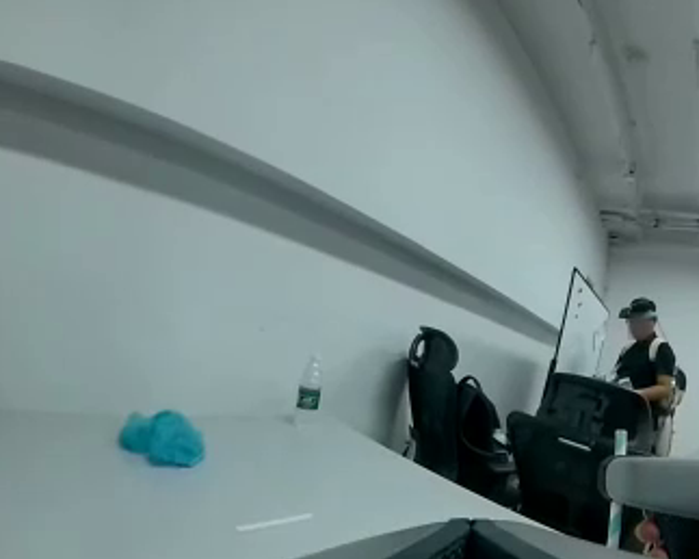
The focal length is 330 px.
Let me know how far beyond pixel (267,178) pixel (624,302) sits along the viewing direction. Approximately 2.08 m.
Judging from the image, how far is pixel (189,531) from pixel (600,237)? Approximately 4.42 m.
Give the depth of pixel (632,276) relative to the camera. Approximately 3.23 m.
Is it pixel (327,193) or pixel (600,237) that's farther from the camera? Pixel (600,237).
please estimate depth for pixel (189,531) Approximately 0.40 m.
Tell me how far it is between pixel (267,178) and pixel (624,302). Approximately 4.25 m.
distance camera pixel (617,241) Approximately 3.52 m.
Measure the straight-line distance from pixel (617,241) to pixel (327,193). Approximately 4.31 m.
